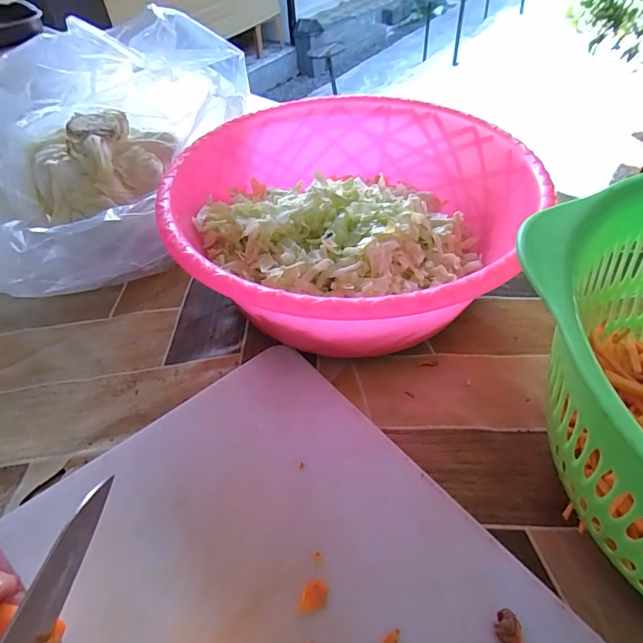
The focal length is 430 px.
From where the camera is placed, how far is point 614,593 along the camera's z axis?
7.56 inches

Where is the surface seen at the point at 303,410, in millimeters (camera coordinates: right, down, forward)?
(-11, 53, 254)

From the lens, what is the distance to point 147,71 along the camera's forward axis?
1.136ft

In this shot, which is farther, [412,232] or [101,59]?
[101,59]

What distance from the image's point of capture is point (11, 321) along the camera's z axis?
317 mm

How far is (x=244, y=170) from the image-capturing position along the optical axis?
1.155 ft

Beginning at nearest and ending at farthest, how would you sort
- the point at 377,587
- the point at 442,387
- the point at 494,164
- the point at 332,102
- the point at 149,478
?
the point at 377,587
the point at 149,478
the point at 442,387
the point at 494,164
the point at 332,102

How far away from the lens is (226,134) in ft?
1.089

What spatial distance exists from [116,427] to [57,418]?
41mm

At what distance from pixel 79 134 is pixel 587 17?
76.88 inches

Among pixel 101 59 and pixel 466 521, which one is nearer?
pixel 466 521

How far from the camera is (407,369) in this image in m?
0.279

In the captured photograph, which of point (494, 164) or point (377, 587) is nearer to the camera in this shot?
point (377, 587)

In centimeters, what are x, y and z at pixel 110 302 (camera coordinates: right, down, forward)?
(-16.2, -1.5, 33.0)

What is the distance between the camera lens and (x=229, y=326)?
0.311 m

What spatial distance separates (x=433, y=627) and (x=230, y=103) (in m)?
0.360

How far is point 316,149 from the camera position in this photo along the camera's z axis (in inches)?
14.66

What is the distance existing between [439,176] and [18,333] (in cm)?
34.6

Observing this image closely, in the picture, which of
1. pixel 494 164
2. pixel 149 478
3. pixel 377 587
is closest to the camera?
pixel 377 587

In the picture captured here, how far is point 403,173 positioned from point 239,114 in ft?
0.475

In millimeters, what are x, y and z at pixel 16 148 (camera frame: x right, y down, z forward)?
(-251, -142, 353)

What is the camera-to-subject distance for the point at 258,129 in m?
0.351

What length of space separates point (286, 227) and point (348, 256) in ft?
0.149
